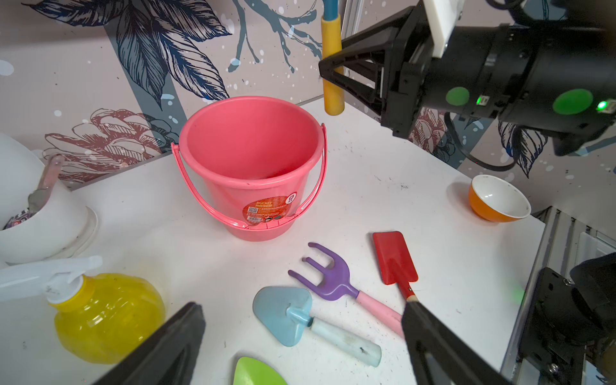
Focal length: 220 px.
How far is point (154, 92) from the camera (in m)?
0.496
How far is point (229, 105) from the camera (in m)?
0.383
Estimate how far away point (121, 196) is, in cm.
44.3
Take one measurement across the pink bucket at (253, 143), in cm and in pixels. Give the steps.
Real size ≈ 22.7 cm
Opposite edges: (200, 109), (308, 207)
Apparent size = √((308 - 200)² + (207 - 109)²) = 146 px
